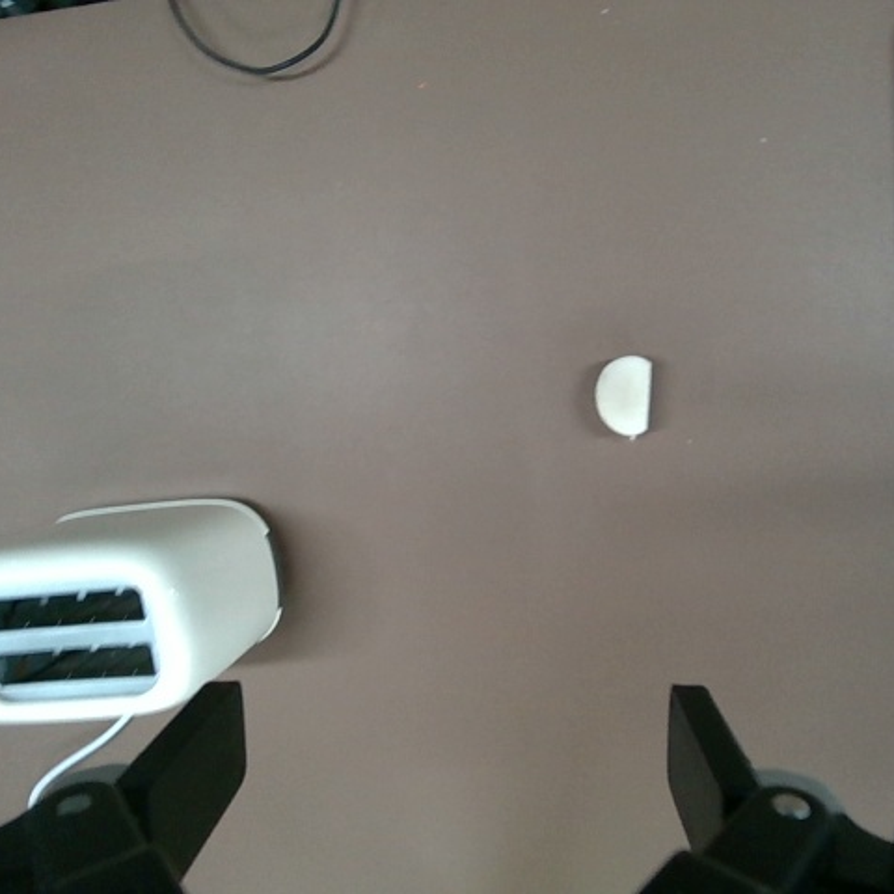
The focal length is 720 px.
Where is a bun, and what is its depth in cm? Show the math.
Pixel: (624, 397)
Endpoints: (623, 356), (623, 436)
Size in pixels = 436 − 356 = 80 px
True size ≈ 6.5 cm
Depth = focal length × true size / size in pixels = 720 × 6.5 / 80 = 58.5 cm
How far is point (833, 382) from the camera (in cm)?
58.5
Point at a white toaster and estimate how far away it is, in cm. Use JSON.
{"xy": [84, 611], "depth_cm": 56.0}
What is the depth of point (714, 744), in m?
0.124
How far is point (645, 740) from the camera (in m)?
0.643
